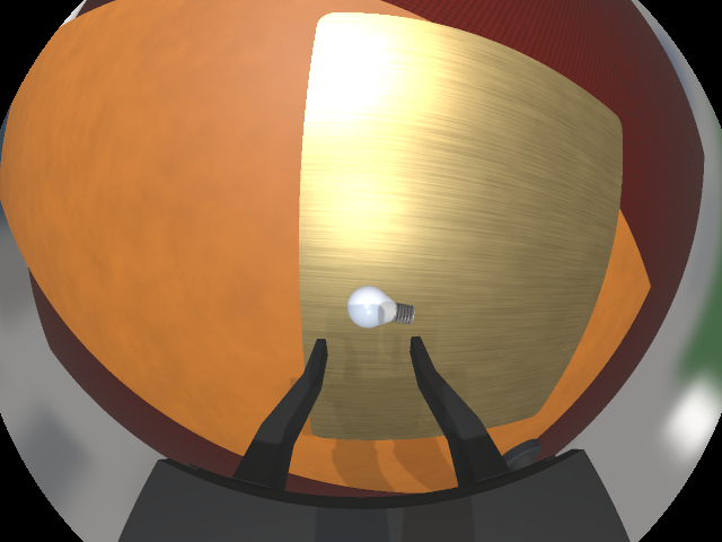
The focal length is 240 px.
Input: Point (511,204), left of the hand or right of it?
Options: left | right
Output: right
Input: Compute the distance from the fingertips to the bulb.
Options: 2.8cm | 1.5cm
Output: 2.8cm
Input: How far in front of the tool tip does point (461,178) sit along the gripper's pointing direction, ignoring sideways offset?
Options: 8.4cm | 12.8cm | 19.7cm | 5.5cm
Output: 5.5cm
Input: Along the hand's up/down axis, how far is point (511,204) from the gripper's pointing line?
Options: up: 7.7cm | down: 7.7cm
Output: up: 7.7cm
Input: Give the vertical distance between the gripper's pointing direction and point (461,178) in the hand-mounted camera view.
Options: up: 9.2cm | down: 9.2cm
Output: up: 9.2cm
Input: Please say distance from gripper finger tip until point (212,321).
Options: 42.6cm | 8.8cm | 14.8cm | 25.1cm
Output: 14.8cm
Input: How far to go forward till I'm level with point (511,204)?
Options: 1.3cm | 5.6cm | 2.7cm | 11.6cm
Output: 5.6cm
